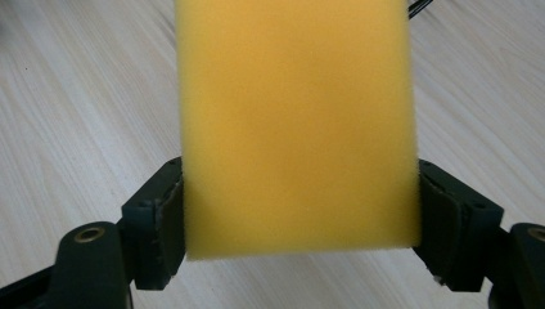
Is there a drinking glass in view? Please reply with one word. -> No
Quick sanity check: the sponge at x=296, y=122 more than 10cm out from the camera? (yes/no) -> no
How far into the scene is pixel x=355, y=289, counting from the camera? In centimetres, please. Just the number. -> 19.3
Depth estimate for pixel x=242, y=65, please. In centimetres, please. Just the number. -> 8.0
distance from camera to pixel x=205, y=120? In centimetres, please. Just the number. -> 7.9
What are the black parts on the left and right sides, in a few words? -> Robot gripper fingers
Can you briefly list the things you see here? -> Yellow sponge block, black gripper fingers, light wood-grain surface, bit of black cable
